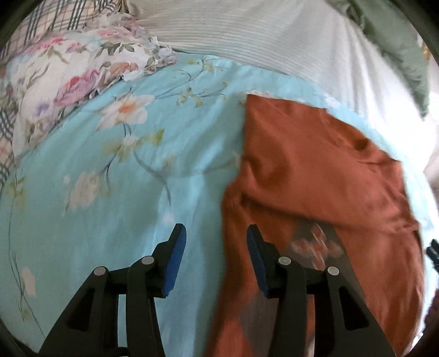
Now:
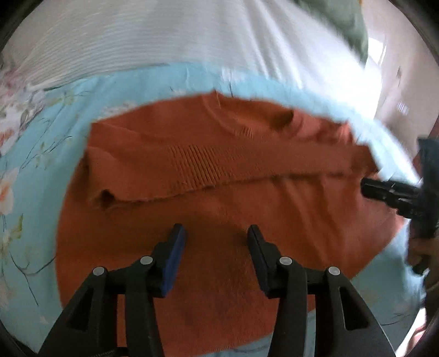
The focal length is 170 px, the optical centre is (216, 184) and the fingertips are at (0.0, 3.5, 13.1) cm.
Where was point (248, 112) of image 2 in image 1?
[345, 132]
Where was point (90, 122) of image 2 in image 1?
[241, 93]
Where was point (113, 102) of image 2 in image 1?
[256, 86]
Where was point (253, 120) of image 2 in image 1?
[348, 139]
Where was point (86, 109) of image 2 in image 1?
[231, 81]
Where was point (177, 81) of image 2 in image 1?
[298, 91]
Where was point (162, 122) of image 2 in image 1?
[297, 116]
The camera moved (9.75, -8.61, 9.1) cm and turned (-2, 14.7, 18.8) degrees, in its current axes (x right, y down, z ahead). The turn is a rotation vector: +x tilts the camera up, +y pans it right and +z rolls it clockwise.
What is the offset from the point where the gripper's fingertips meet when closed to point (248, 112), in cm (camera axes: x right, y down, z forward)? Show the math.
In image 1: (345, 132)
Lens distortion: too large to triangulate
Depth ≈ 22.7 cm
Right of the camera ≈ 4.7 cm
Down from the camera ≈ -10.4 cm
From the fingertips = (right, down, depth) - fingertips = (4.7, -10.4, 22.7) - (0.0, 3.5, 13.1) = (4.7, -13.9, 9.6) cm
Between the fingers? no
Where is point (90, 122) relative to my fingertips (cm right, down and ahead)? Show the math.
In image 1: (241, 93)
Lens distortion: too large to triangulate
Depth ≈ 18.2 cm
Right of the camera ≈ -18.0 cm
Down from the camera ≈ -8.8 cm
From the fingertips = (right, down, depth) - fingertips = (-18.0, -8.8, 18.2) - (0.0, 3.5, 13.1) = (-18.0, -12.3, 5.1) cm
Between the fingers? no
